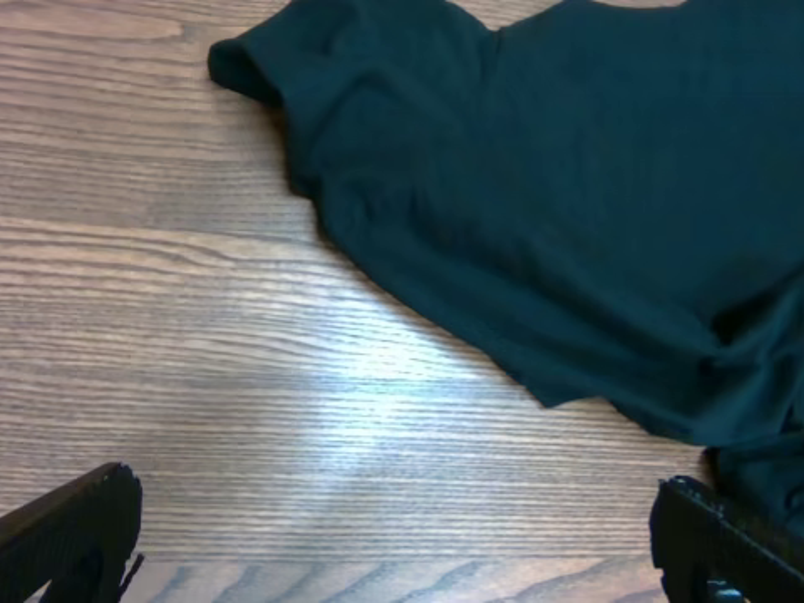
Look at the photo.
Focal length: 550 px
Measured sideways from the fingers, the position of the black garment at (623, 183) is 13.8 cm right.
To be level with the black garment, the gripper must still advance 26.3 cm.
